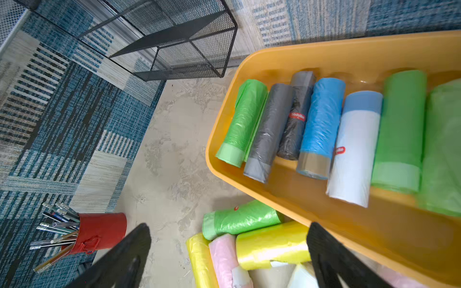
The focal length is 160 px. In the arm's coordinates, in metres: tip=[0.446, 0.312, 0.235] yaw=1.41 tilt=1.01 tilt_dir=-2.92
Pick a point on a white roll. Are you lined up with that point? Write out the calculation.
White roll: at (348, 188)
Going straight down, the gripper lands at: (290, 229)
Offset right in the picture ≈ 0.080 m
Offset up in the picture ≈ 0.046 m
Picture right, in the arm's axes = (cos(yaw), sin(yaw)) = (cos(1.41), sin(1.41)) = (0.160, 0.987)
Picture up, in the arm's axes = (-sin(yaw), cos(yaw)) = (-0.987, 0.160)
Move = offset right × picture right + offset up × picture up = 0.080 × (0.160, 0.987) + 0.046 × (-0.987, 0.160) = (-0.033, 0.086) m
Target = tip + move = (0.446, 0.312) + (-0.033, 0.086) = (0.413, 0.398) m
Length of the move = √((-0.033)² + 0.086²) = 0.092 m
Lined up (within 0.02 m)? 0.092 ≥ 0.02, so no
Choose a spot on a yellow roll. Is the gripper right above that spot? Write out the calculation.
Yellow roll: at (268, 246)
Going straight down, the gripper lands at: (290, 229)
Offset right in the picture ≈ -0.034 m
Offset up in the picture ≈ -0.021 m
Picture right, in the arm's axes = (cos(yaw), sin(yaw)) = (cos(1.41), sin(1.41)) = (0.160, 0.987)
Picture up, in the arm's axes = (-sin(yaw), cos(yaw)) = (-0.987, 0.160)
Move = offset right × picture right + offset up × picture up = -0.034 × (0.160, 0.987) + (-0.021) × (-0.987, 0.160) = (0.015, -0.037) m
Target = tip + move = (0.446, 0.312) + (0.015, -0.037) = (0.461, 0.275) m
Length of the move = √(0.015² + (-0.037)²) = 0.040 m
Lined up (within 0.02 m)? 0.040 ≥ 0.02, so no
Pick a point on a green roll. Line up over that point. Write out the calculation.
Green roll: at (399, 148)
Going straight down, the gripper lands at: (290, 229)
Offset right in the picture ≈ 0.140 m
Offset up in the picture ≈ 0.085 m
Picture right, in the arm's axes = (cos(yaw), sin(yaw)) = (cos(1.41), sin(1.41)) = (0.160, 0.987)
Picture up, in the arm's axes = (-sin(yaw), cos(yaw)) = (-0.987, 0.160)
Move = offset right × picture right + offset up × picture up = 0.140 × (0.160, 0.987) + 0.085 × (-0.987, 0.160) = (-0.061, 0.152) m
Target = tip + move = (0.446, 0.312) + (-0.061, 0.152) = (0.385, 0.464) m
Length of the move = √((-0.061)² + 0.152²) = 0.164 m
Lined up before moving (within 0.02 m)? 0.164 ≥ 0.02, so no
